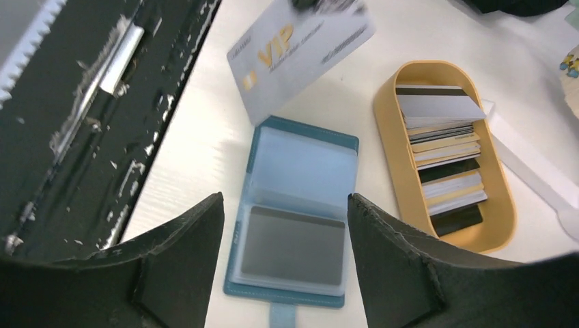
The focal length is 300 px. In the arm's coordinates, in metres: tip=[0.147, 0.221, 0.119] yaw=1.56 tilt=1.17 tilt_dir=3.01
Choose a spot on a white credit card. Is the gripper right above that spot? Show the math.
White credit card: pixel (296, 42)
Going straight down, the gripper lands at: (253, 216)
Gap right in the image: about 0.000 m
Gap up in the image: about 0.076 m
Image right, in the arm's axes = (cos(yaw), sin(yaw)) = (cos(1.56), sin(1.56)) = (0.011, 1.000)
Image up, in the arm's axes = (-sin(yaw), cos(yaw)) = (-1.000, 0.011)
Move = gap right * image right + gap up * image up = 0.000 * (0.011, 1.000) + 0.076 * (-1.000, 0.011) = (-0.076, 0.001) m
Goal = tip + move = (0.147, 0.221) + (-0.076, 0.001) = (0.071, 0.222) m
Length of the move = sqrt((-0.076)^2 + 0.001^2) = 0.076 m
Lined up (within 0.02 m)? 0.076 >= 0.02, so no
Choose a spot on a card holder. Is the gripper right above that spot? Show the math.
Card holder: pixel (288, 263)
Going straight down, the gripper lands at: (253, 216)
Gap right in the image: about 0.029 m
Gap up in the image: about -0.037 m
Image right, in the arm's axes = (cos(yaw), sin(yaw)) = (cos(1.56), sin(1.56)) = (0.011, 1.000)
Image up, in the arm's axes = (-sin(yaw), cos(yaw)) = (-1.000, 0.011)
Move = gap right * image right + gap up * image up = 0.029 * (0.011, 1.000) + (-0.037) * (-1.000, 0.011) = (0.037, 0.029) m
Goal = tip + move = (0.147, 0.221) + (0.037, 0.029) = (0.184, 0.250) m
Length of the move = sqrt(0.037^2 + 0.029^2) = 0.047 m
Lined up (within 0.02 m)? 0.047 >= 0.02, so no
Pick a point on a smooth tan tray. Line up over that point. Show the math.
Smooth tan tray: pixel (485, 237)
Going straight down, the gripper lands at: (253, 216)
Gap right in the image: about 0.226 m
Gap up in the image: about -0.017 m
Image right, in the arm's axes = (cos(yaw), sin(yaw)) = (cos(1.56), sin(1.56)) = (0.011, 1.000)
Image up, in the arm's axes = (-sin(yaw), cos(yaw)) = (-1.000, 0.011)
Move = gap right * image right + gap up * image up = 0.226 * (0.011, 1.000) + (-0.017) * (-1.000, 0.011) = (0.019, 0.226) m
Goal = tip + move = (0.147, 0.221) + (0.019, 0.226) = (0.166, 0.447) m
Length of the move = sqrt(0.019^2 + 0.226^2) = 0.227 m
Lined up before moving (within 0.02 m)? 0.227 >= 0.02, so no
